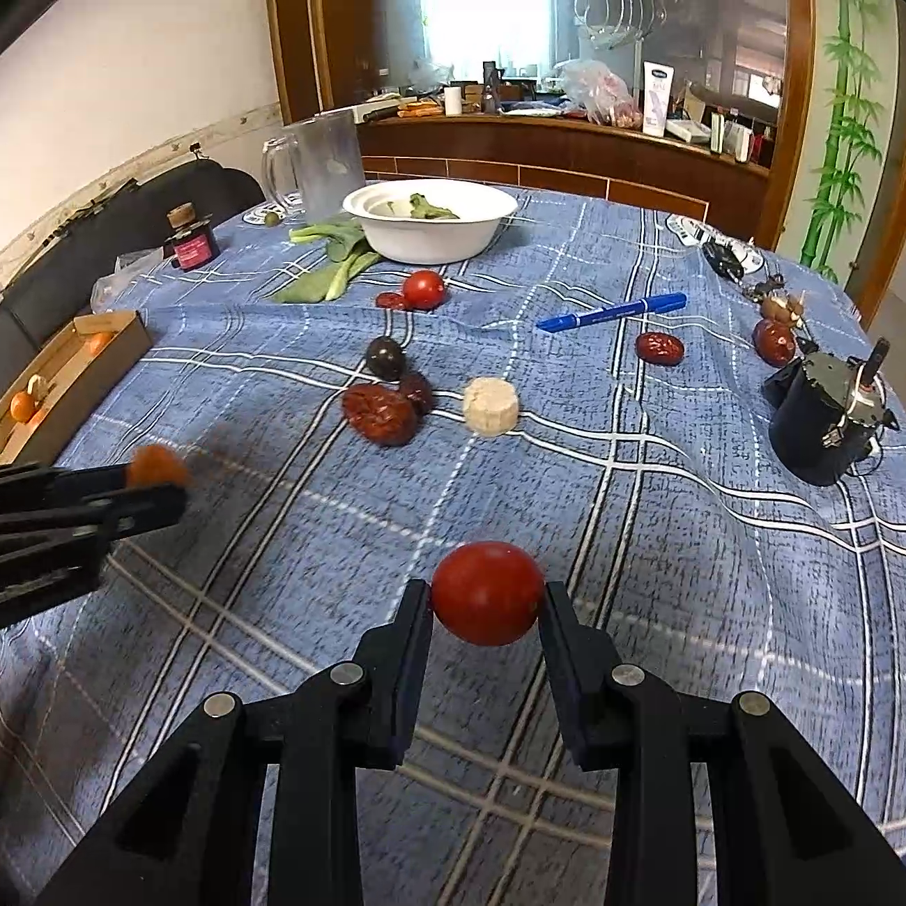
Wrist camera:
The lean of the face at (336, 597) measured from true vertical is 90°.
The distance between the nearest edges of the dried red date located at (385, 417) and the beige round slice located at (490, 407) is 2.4 cm.
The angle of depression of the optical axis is 50°.
